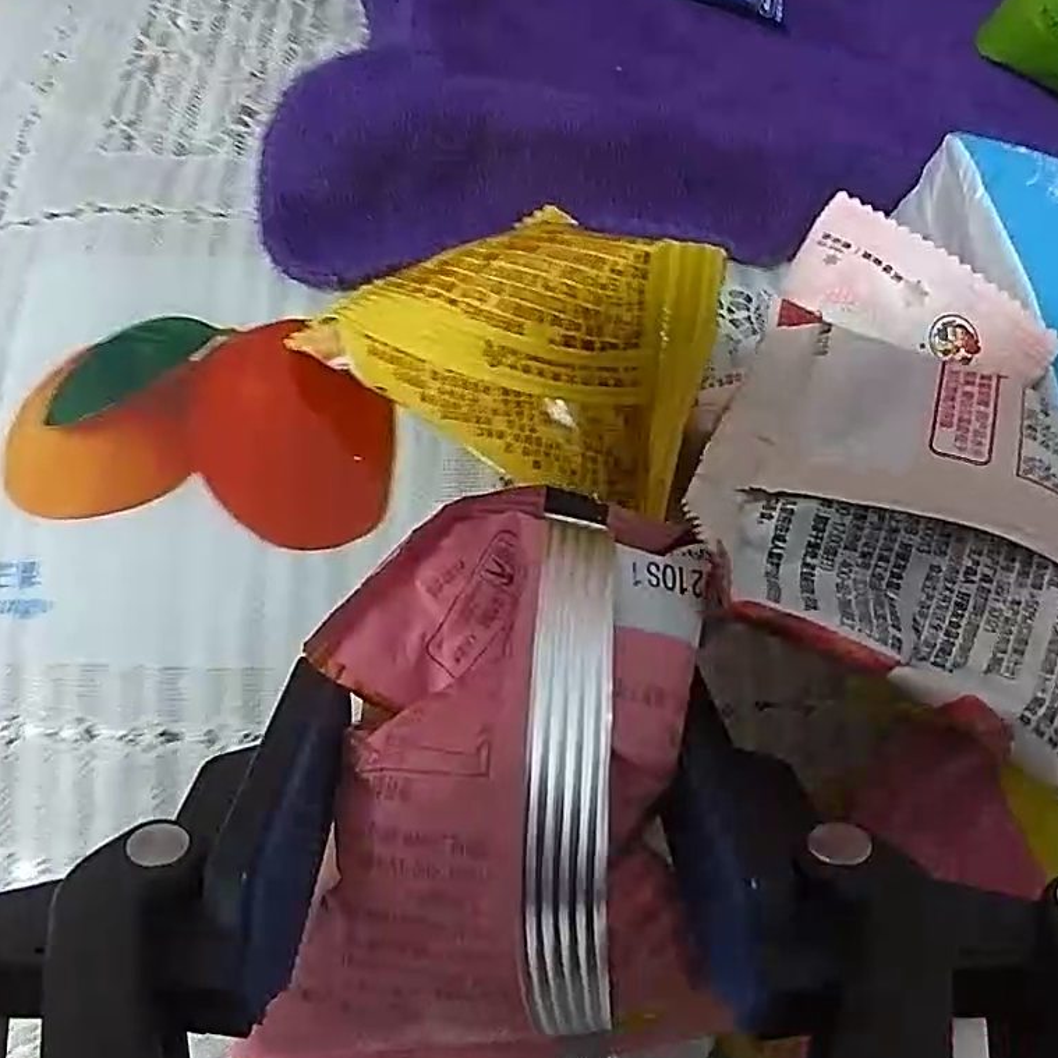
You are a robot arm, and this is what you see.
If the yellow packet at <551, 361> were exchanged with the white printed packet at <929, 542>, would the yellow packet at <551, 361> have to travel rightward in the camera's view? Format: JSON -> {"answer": "yes"}
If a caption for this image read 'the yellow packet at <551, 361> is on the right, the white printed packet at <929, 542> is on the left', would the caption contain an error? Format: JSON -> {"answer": "yes"}
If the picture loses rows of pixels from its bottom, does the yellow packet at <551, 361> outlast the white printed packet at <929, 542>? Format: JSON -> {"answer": "yes"}
